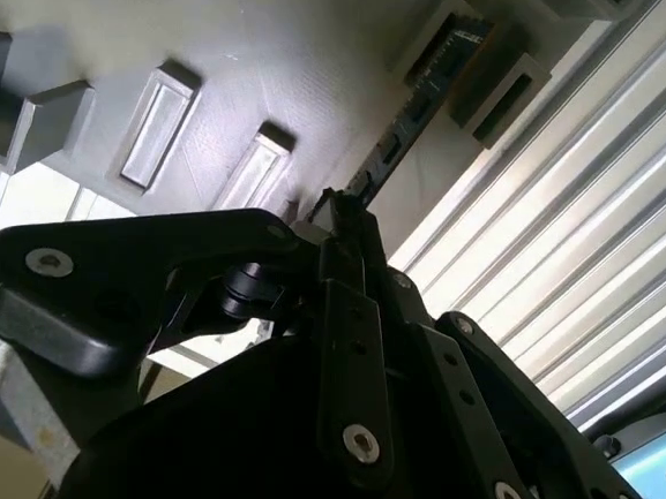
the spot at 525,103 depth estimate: 17.5cm.
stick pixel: 416,106
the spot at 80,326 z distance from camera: 6.5cm.
